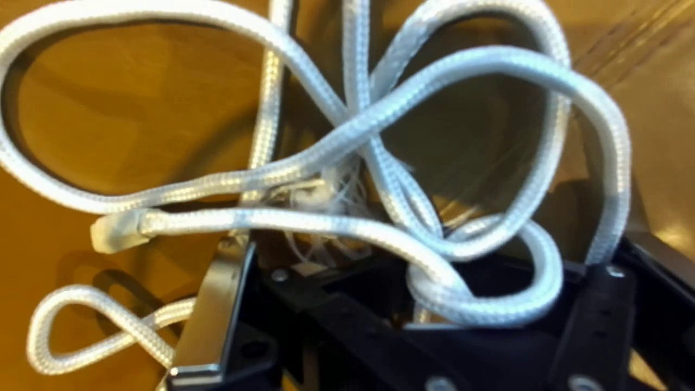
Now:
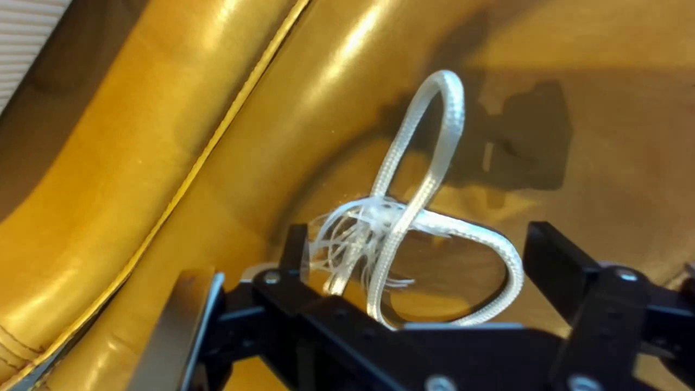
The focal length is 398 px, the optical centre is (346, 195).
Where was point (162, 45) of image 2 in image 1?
out of view
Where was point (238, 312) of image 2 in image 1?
on the gripper
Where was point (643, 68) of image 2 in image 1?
out of view
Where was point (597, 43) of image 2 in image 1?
out of view
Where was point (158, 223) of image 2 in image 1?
out of view
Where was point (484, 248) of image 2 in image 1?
[228, 37]
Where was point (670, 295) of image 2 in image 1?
on the gripper
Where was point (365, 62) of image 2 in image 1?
out of view
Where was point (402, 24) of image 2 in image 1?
out of view
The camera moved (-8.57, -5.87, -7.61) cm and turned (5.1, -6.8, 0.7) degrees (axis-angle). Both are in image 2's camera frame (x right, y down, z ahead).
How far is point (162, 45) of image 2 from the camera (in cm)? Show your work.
Match in image 1: out of view, so can't triangulate
Depth by eye ≈ 18.9 cm
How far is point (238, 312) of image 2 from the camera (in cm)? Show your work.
Match in image 1: it moves with the camera, so can't triangulate
Depth by eye ≈ 10.7 cm
